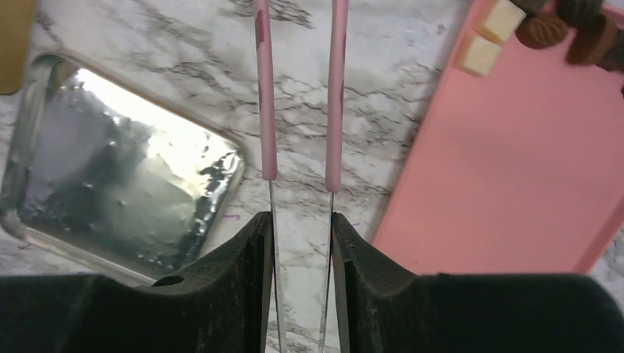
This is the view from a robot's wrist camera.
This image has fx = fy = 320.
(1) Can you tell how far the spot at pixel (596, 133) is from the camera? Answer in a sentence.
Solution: The spot at pixel (596, 133) has a depth from the camera of 28.1 cm.
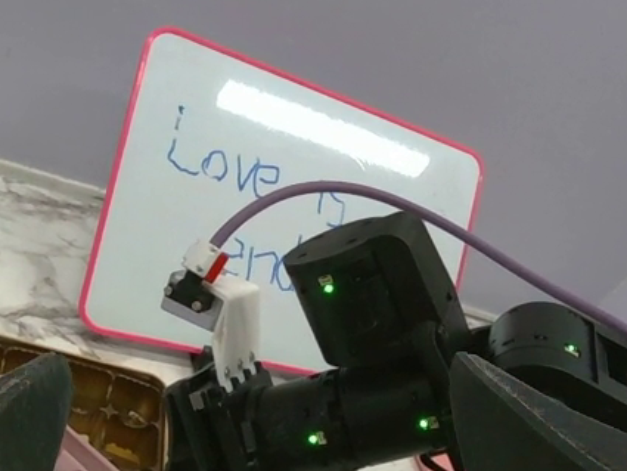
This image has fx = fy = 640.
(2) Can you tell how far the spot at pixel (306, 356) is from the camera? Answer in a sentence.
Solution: The spot at pixel (306, 356) has a depth from the camera of 67.6 cm.
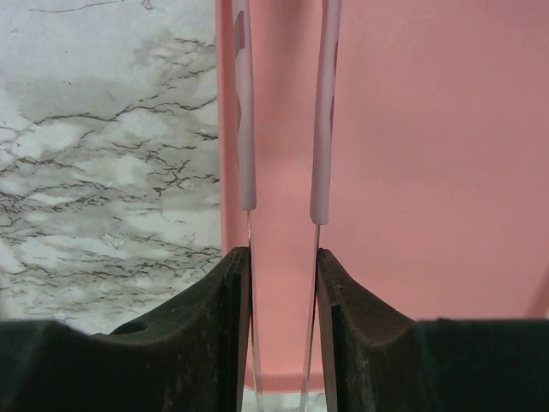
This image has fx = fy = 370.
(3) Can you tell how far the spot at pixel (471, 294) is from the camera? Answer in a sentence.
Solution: The spot at pixel (471, 294) has a depth from the camera of 24.5 cm.
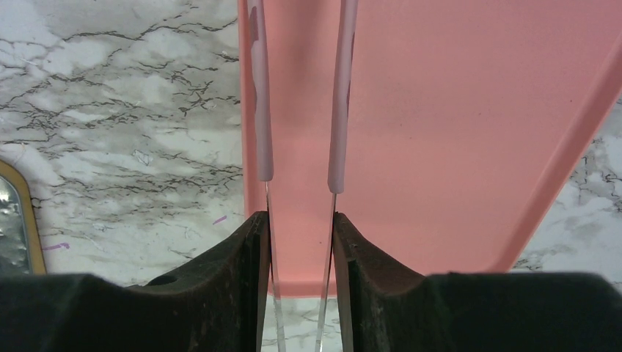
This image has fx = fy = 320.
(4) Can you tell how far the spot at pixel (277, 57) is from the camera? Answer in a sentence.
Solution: The spot at pixel (277, 57) has a depth from the camera of 16.6 cm.
